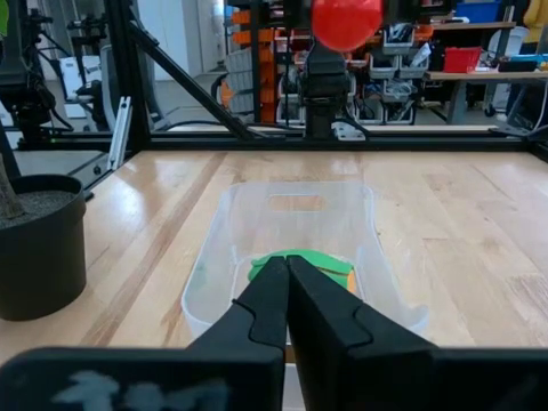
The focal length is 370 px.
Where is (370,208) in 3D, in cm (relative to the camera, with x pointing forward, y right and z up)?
(45.5, 11.5, -0.4)

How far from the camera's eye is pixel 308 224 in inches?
17.50

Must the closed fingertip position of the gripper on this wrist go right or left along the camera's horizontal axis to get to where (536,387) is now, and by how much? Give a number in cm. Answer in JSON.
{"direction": "right", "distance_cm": 2.2}

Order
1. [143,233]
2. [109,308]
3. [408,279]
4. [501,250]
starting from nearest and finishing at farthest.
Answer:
[109,308] → [408,279] → [501,250] → [143,233]

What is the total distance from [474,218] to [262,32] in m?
2.093

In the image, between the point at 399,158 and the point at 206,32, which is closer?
the point at 399,158

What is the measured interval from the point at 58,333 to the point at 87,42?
12.388 feet

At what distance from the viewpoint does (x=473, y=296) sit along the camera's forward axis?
0.331 meters

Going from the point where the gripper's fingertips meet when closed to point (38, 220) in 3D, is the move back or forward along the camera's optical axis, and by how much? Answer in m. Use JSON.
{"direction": "forward", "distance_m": 0.156}

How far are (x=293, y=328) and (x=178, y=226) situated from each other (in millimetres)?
376

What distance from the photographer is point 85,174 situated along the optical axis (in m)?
0.601

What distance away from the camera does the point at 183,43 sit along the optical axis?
465.1 cm

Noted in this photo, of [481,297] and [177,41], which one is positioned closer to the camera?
[481,297]

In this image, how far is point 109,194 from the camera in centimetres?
53.1

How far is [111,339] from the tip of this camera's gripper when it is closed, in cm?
24.2

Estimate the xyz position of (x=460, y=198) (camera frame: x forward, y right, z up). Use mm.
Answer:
(492, 239, 9)

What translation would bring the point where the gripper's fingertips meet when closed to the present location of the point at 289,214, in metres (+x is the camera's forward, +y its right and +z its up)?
(0.356, 0.015, 0.008)

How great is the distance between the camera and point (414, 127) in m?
0.745

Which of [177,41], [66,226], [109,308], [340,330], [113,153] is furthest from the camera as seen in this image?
[177,41]

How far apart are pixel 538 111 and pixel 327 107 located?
2.052m

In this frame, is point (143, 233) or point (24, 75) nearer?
point (143, 233)

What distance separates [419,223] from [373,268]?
110 millimetres

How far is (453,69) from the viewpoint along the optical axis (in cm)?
187.9

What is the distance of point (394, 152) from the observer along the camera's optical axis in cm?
64.8

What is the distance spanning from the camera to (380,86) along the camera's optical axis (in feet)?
6.522

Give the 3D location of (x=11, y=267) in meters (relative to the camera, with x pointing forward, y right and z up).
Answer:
(0.271, -0.204, -0.048)

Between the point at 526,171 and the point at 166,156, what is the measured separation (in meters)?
0.575
